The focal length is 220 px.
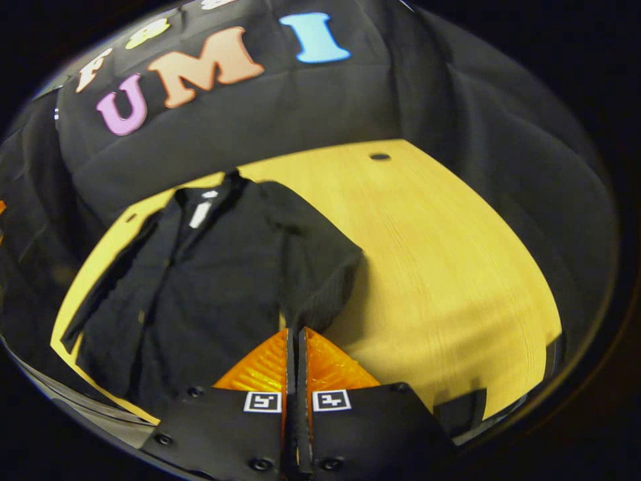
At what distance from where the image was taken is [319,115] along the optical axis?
0.62 meters

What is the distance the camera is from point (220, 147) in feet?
2.18

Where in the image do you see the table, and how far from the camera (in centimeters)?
(436, 267), 24.7 centimeters

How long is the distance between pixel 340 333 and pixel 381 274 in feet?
0.31

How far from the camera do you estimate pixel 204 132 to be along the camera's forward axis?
612 mm

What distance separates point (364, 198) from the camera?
14.83 inches

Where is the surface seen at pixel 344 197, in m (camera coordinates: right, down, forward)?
(0.045, -0.088, 0.388)

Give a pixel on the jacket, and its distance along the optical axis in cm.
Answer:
[216,267], 30.2 cm

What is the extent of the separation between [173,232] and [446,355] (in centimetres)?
51.2

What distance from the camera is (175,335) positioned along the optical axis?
210 mm

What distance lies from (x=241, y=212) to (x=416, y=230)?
31.6cm

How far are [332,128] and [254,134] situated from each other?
0.26 meters

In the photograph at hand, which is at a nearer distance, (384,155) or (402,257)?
(402,257)

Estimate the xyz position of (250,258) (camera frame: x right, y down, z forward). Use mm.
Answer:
(-100, 29, 306)

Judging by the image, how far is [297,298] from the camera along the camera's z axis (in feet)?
0.79

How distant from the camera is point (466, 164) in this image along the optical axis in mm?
665

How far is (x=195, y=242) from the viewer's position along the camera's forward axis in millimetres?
354

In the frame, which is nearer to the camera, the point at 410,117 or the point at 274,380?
the point at 274,380

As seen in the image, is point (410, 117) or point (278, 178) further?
point (410, 117)
